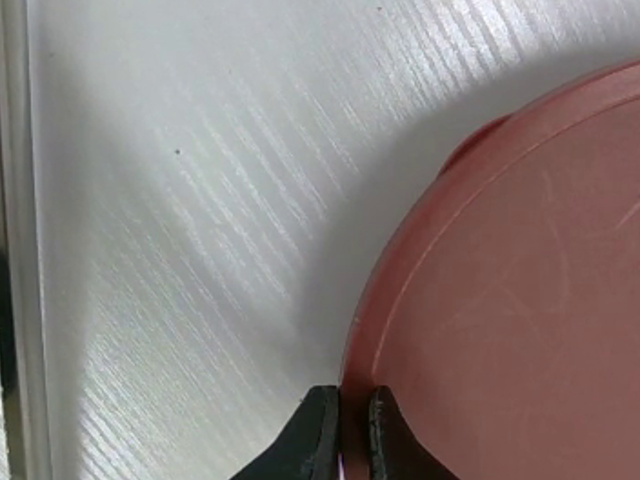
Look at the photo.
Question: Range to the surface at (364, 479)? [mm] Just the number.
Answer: 93

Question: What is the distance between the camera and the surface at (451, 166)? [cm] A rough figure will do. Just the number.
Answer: 14

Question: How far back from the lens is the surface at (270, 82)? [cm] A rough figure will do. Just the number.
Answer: 14

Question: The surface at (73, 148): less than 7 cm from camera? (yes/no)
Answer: no

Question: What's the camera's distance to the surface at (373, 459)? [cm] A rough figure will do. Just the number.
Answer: 10

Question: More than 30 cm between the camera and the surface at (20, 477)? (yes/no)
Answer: no

